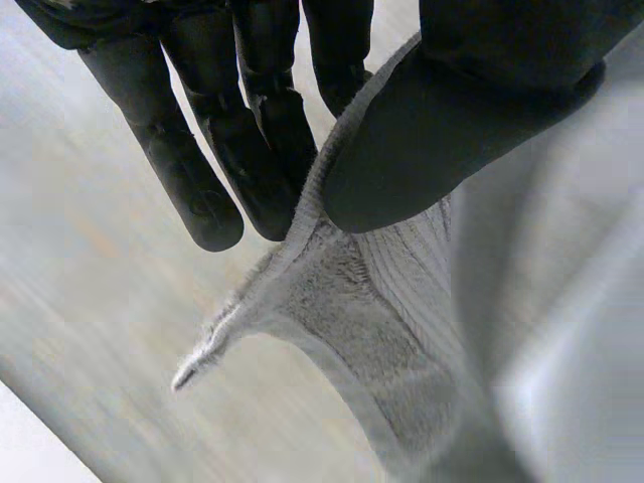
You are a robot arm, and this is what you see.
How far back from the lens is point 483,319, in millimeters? 594 millimeters.
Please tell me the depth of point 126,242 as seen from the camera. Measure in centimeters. 57.9 centimeters.
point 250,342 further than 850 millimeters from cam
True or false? False.
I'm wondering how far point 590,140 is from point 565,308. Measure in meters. 0.287 meters.
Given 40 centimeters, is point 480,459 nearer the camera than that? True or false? False.
